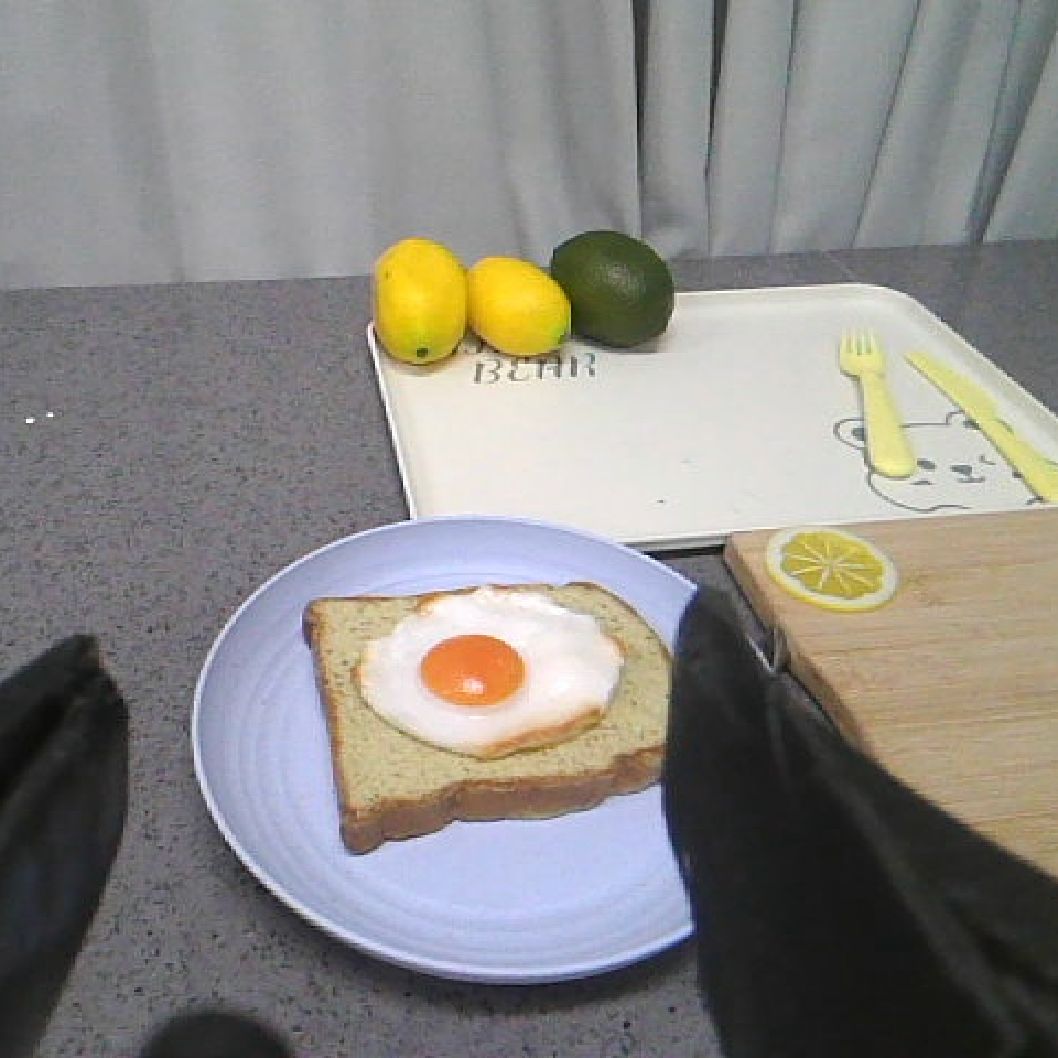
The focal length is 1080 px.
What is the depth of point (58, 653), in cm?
10.0
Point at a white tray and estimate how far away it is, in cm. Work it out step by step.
Pixel: (682, 430)
Edges: (396, 449), (1019, 385)
Size in pixels = √((1019 − 396)² + (449 − 385)²) = 626 px
Actual size ≈ 38.0 cm
Distance = focal length × actual size / size in pixels = 1080 × 38.0 / 626 = 65.6 cm
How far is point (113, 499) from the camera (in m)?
0.569
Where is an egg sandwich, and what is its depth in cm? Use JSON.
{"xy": [483, 706], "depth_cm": 40.4}
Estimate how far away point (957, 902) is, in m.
0.071
